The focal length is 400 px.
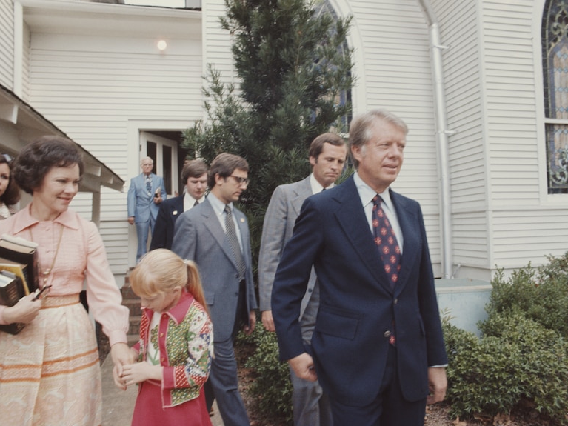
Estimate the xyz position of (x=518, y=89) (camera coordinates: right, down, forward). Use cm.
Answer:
(435, -229, 752)

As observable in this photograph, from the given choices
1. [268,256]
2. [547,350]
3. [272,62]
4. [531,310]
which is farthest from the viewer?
[272,62]

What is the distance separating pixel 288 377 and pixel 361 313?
2.09 meters

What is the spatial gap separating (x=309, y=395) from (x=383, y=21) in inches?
318

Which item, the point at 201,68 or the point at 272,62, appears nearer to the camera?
the point at 272,62

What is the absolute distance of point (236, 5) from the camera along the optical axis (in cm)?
632

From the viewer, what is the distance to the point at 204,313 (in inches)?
82.6

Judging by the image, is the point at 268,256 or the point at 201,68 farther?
the point at 201,68

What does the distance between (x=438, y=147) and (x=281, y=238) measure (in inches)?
251

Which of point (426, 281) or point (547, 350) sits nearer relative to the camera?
point (426, 281)

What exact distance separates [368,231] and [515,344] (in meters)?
3.17

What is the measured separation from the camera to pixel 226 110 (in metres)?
6.24

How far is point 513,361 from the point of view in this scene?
12.5 feet

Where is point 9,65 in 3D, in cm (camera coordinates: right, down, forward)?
(-508, -272, 743)

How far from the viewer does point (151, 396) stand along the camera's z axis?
1.96 metres

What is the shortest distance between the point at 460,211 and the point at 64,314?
25.1 ft

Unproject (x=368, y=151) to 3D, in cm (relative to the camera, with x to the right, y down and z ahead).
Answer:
(40, -29, 192)

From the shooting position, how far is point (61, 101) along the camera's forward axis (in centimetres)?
822

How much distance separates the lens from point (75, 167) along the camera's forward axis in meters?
2.01

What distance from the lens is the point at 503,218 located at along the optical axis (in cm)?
736

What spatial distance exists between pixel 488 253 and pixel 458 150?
2167mm

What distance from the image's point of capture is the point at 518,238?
737 centimetres

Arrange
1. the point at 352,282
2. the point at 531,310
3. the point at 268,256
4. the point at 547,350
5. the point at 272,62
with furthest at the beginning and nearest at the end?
the point at 272,62
the point at 531,310
the point at 547,350
the point at 268,256
the point at 352,282
